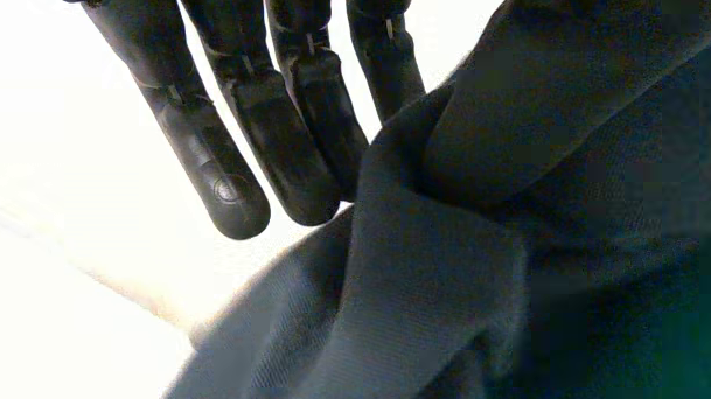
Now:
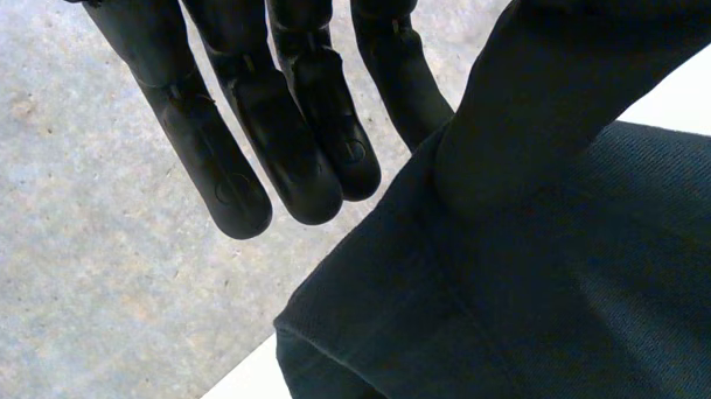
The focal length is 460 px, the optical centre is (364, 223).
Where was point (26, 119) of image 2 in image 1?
out of view
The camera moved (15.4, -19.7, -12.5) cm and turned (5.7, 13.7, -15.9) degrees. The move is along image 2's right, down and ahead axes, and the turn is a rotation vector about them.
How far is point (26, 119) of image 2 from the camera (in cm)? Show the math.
Same point in image 1: out of view, so can't triangulate
Depth ≈ 52.1 cm
